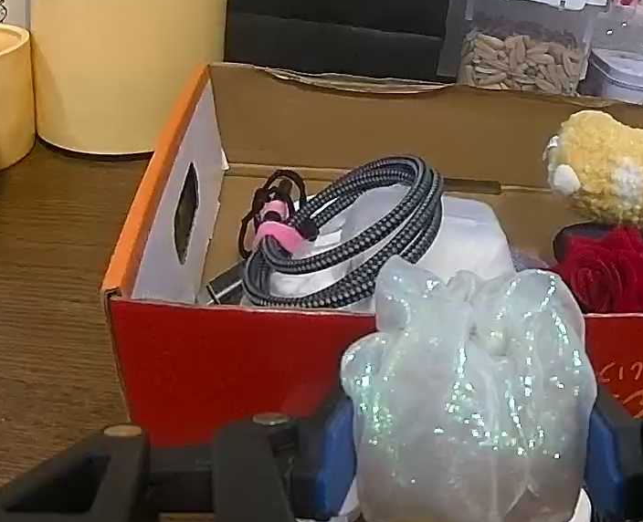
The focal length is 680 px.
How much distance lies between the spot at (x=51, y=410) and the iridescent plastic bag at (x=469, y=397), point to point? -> 18.8 cm
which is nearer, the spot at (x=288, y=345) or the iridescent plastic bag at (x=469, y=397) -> the iridescent plastic bag at (x=469, y=397)
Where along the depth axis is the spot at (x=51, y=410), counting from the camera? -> 24.9 cm
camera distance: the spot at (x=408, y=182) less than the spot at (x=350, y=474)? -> no
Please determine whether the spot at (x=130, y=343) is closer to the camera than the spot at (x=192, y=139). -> yes
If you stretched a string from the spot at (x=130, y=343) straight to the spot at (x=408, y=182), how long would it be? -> 13.3 cm
